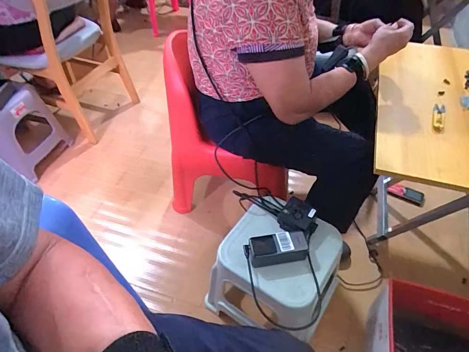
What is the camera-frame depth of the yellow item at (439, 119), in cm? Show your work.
Opposite edges: (439, 104), (437, 132)
Actual size across the line of sight ~ 6.4 cm
Apparent size = sqrt((439 - 437)**2 + (132 - 104)**2) = 28 px
Focal length ~ 320 px
Depth = focal length * actual size / apparent size = 320 * 6.4 / 28 = 73.1 cm
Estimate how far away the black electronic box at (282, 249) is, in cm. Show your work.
Opposite edges: (249, 253), (307, 243)
Actual size across the line of sight ~ 13.6 cm
Apparent size = sqrt((307 - 249)**2 + (253 - 243)**2) = 59 px
Depth = focal length * actual size / apparent size = 320 * 13.6 / 59 = 73.8 cm
